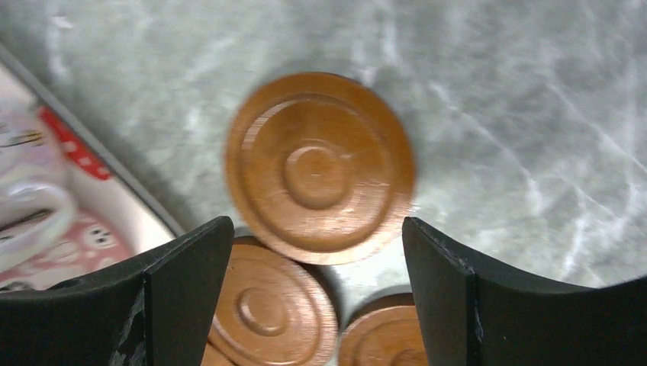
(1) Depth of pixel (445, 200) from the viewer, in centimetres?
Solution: 17.7
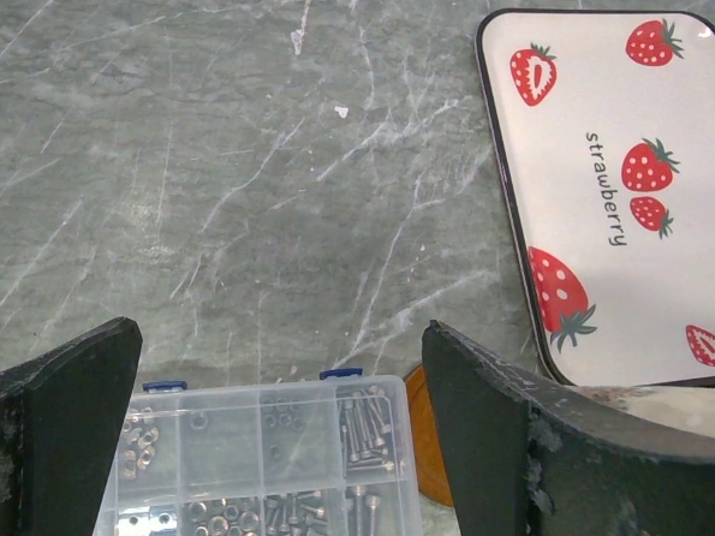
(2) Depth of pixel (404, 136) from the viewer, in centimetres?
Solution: 45.5
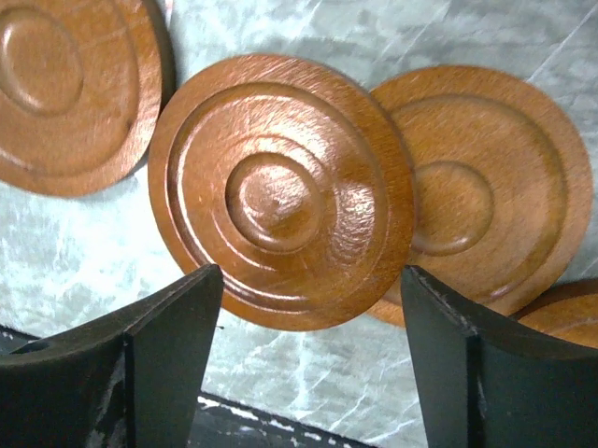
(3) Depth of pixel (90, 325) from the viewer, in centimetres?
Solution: 9.5
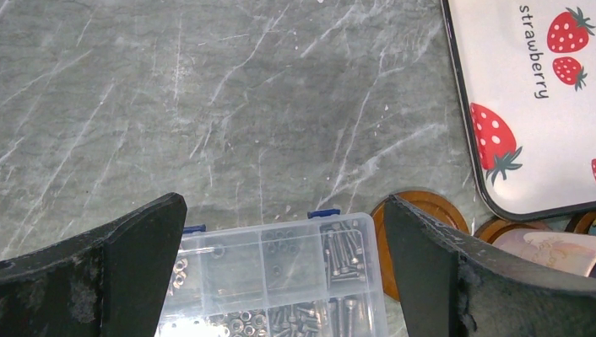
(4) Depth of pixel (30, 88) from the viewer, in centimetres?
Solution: 33.6
